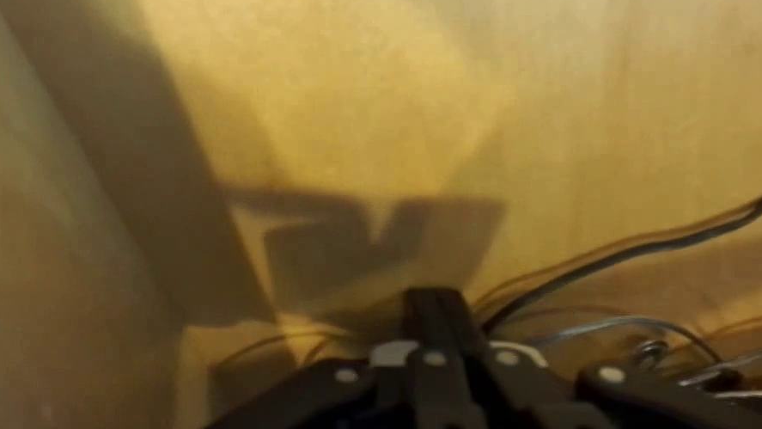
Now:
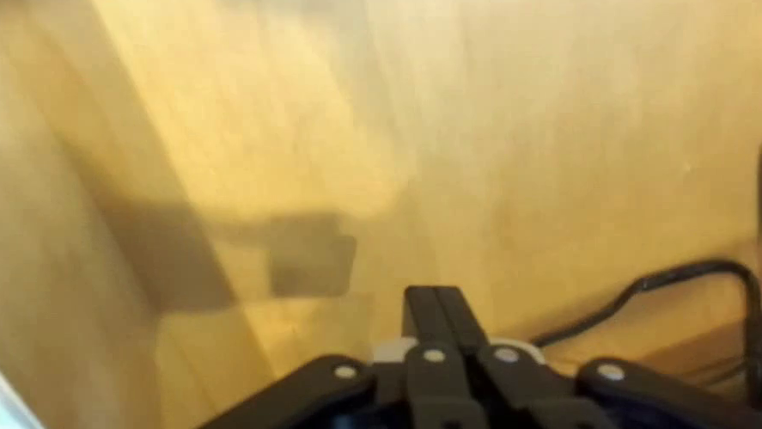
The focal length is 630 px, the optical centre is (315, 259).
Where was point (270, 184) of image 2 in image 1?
[274, 43]
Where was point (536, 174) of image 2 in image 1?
[675, 68]
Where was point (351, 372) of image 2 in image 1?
on the gripper
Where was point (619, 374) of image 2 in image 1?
on the gripper
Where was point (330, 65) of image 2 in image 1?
out of view
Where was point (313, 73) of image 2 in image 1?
out of view
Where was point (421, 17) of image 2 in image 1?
out of view
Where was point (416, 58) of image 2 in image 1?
out of view
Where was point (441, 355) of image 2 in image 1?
on the gripper
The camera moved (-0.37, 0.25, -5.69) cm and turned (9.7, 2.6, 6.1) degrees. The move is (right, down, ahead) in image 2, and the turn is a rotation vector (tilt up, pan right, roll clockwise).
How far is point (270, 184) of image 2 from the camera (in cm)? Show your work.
Same point in image 1: (274, 43)
Lens distortion: small
Without the rotation = (274, 43) rotated by (-9.7, -2.6, -6.1) degrees = (231, 163)
Parallax in x = 231 - 270 = -39 px
Pixels from centre = 231 - 315 = -84 px
Depth = (focal length * move right - pixels from centre * move ahead) / parallax = (630 * (-0.37) - (-84) * (-5.69)) / (-39) = (-233.1 - 477.96) / (-39) = -711.06 / (-39) = 18.2 cm
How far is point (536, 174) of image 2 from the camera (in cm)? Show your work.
Same point in image 1: (675, 68)
Lens distortion: small
Without the rotation = (675, 68) rotated by (-9.7, -2.6, -6.1) degrees = (610, 150)
Parallax in x = 610 - 536 = 74 px
Pixels from centre = 610 - 315 = 295 px
Depth = (focal length * move right - pixels from centre * move ahead) / parallax = (630 * (-0.37) - 295 * (-5.69)) / 74 = (-233.1 - (-1678.55)) / 74 = 1445.45 / 74 = 19.5 cm
